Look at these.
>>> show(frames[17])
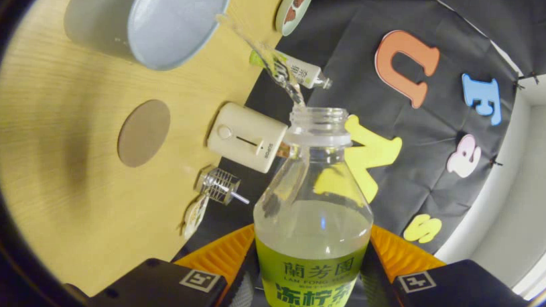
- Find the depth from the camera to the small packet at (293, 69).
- About 0.451 m
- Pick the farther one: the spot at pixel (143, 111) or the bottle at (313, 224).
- The spot at pixel (143, 111)
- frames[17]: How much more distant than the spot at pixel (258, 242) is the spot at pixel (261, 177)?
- About 0.678 m
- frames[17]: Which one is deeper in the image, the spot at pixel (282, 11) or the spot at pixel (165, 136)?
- The spot at pixel (282, 11)
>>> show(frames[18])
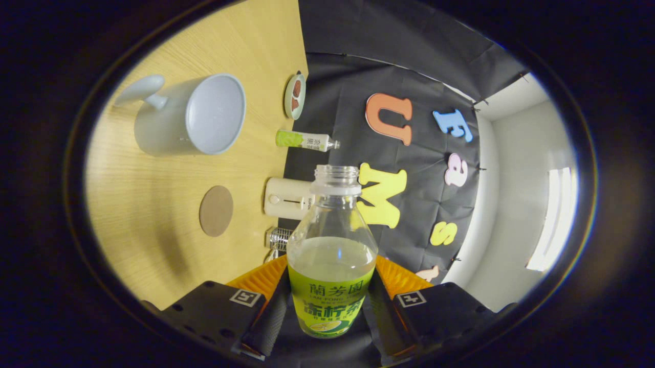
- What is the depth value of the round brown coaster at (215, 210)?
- About 0.265 m
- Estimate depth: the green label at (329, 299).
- About 0.082 m
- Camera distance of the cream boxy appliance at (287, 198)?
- About 0.458 m
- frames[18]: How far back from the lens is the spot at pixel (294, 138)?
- About 0.485 m
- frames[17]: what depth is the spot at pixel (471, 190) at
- About 0.811 m
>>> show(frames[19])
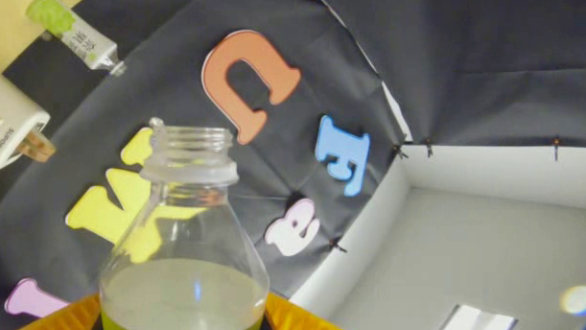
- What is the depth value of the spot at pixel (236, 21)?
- About 0.757 m
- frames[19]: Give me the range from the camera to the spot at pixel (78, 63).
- About 0.529 m
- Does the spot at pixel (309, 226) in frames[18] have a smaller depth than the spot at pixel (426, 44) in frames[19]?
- Yep
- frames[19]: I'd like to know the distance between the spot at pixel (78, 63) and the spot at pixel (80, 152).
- About 0.243 m
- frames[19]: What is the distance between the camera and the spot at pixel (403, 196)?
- About 1.666 m
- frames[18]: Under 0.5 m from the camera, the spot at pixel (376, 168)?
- Nope
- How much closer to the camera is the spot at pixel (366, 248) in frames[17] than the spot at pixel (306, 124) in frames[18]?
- 0.603 m
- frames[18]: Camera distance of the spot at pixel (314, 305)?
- About 0.084 m
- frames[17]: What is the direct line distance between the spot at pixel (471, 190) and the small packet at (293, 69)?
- About 1.215 m
